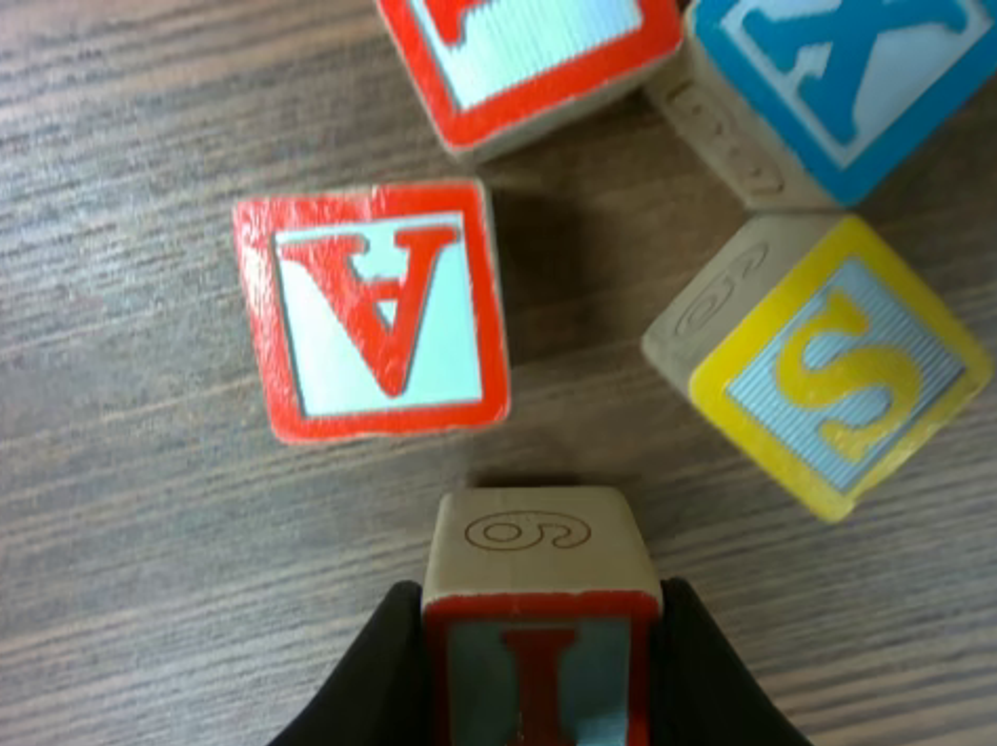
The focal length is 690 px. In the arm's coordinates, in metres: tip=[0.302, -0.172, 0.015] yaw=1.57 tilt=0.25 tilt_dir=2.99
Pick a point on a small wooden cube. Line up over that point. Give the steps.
Small wooden cube: at (543, 589)
Going straight down, the gripper lands at: (535, 621)
Gap right in the picture ~ 0.001 m
Gap up in the picture ~ 0.012 m
Picture right, in the arm's axes = (cos(yaw), sin(yaw)) = (cos(1.57), sin(1.57)) = (0.001, 1.000)
Picture up, in the arm's axes = (-sin(yaw), cos(yaw)) = (-1.000, 0.001)
Move = gap right * picture right + gap up * picture up = 0.001 * (0.001, 1.000) + 0.012 * (-1.000, 0.001) = (-0.012, 0.001) m
Target = tip + move = (0.302, -0.172) + (-0.012, 0.001) = (0.290, -0.171) m
Distance to move = sqrt((-0.012)**2 + 0.001**2) = 0.012 m
Already lined up (within 0.02 m)? 0.012 < 0.02, so yes
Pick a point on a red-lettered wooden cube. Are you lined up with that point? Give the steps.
Red-lettered wooden cube: at (369, 276)
Going straight down, the gripper lands at: (535, 621)
Gap right in the picture ~ -0.020 m
Gap up in the picture ~ 0.048 m
Picture right, in the arm's axes = (cos(yaw), sin(yaw)) = (cos(1.57), sin(1.57)) = (0.001, 1.000)
Picture up, in the arm's axes = (-sin(yaw), cos(yaw)) = (-1.000, 0.001)
Move = gap right * picture right + gap up * picture up = -0.020 * (0.001, 1.000) + 0.048 * (-1.000, 0.001) = (-0.048, -0.020) m
Target = tip + move = (0.302, -0.172) + (-0.048, -0.020) = (0.254, -0.192) m
Distance to move = sqrt((-0.048)**2 + (-0.020)**2) = 0.052 m
Lined up (within 0.02 m)? 0.052 >= 0.02, so no
